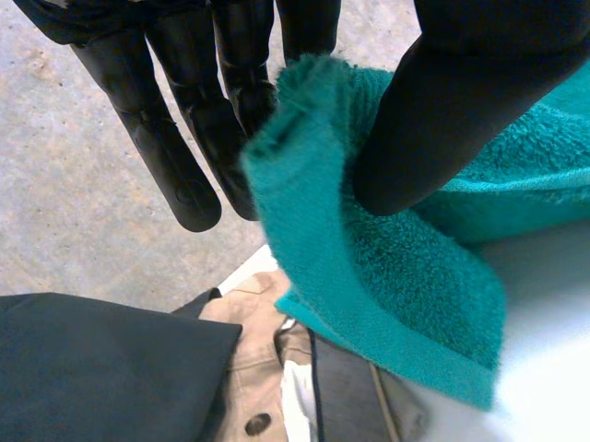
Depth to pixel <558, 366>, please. about 7.1 inches
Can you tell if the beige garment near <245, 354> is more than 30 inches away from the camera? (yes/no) no
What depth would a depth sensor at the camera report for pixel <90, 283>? about 21.7 inches
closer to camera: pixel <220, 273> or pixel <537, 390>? pixel <537, 390>
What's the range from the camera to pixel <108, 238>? about 21.7 inches
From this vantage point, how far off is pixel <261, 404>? about 10.1 inches
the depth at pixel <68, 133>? about 20.2 inches
